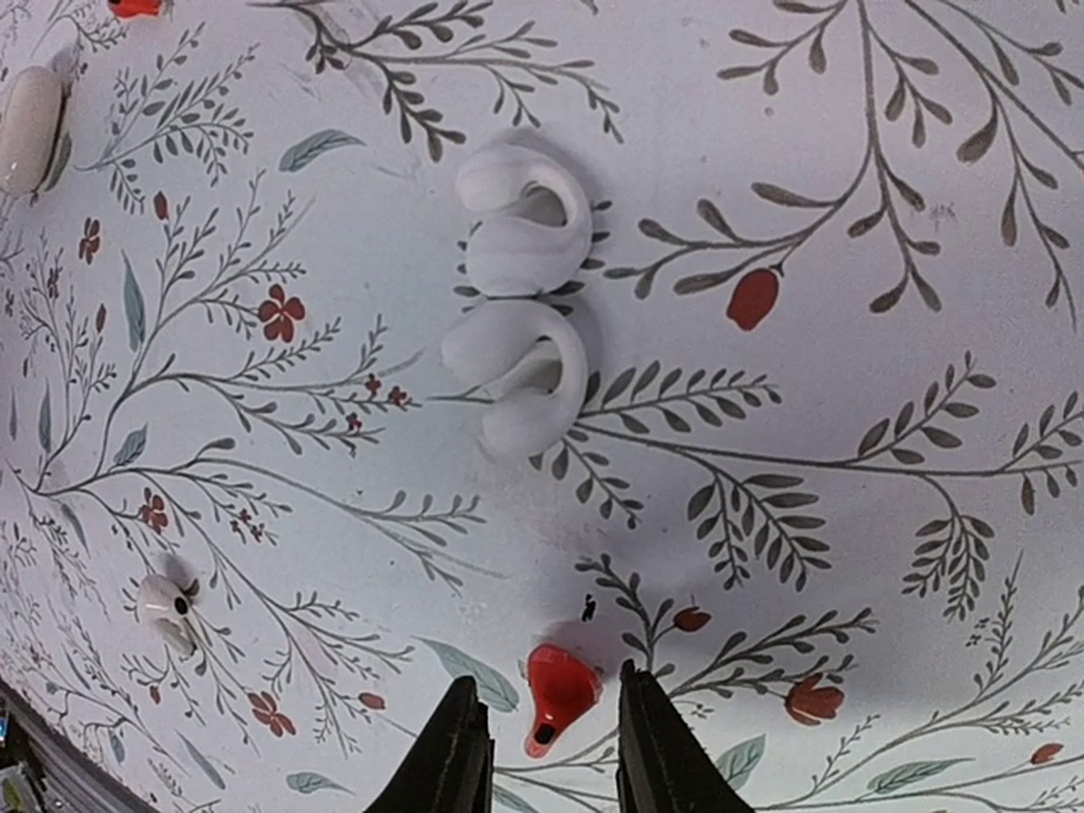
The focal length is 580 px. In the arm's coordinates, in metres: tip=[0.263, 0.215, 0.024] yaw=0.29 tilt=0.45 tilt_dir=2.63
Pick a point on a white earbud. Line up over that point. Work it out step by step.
White earbud: at (517, 254)
Where the gripper would land: (572, 659)
Gap right in the image ≈ -0.005 m
Gap up in the image ≈ 0.075 m
Image right, in the arm's axes = (cos(yaw), sin(yaw)) = (cos(0.29), sin(0.29)) = (0.958, 0.286)
Image up, in the arm's axes = (-sin(yaw), cos(yaw)) = (-0.286, 0.958)
Move = gap right · image right + gap up · image up = -0.005 · (0.958, 0.286) + 0.075 · (-0.286, 0.958) = (-0.026, 0.070) m
New position = tip + move = (0.263, 0.215) + (-0.026, 0.070) = (0.237, 0.285) m
Length of the move = √((-0.026)² + 0.070²) = 0.075 m
Lined up already (within 0.02 m)? 0.075 ≥ 0.02, so no
